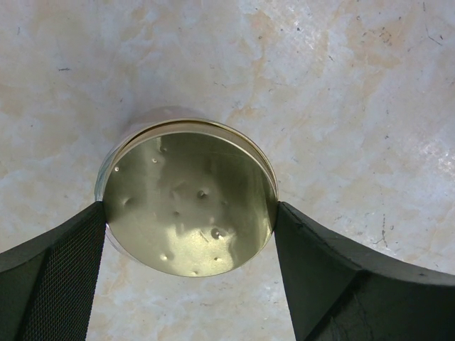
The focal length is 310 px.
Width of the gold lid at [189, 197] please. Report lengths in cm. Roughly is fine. 8cm
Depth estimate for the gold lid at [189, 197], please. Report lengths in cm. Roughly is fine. 13cm
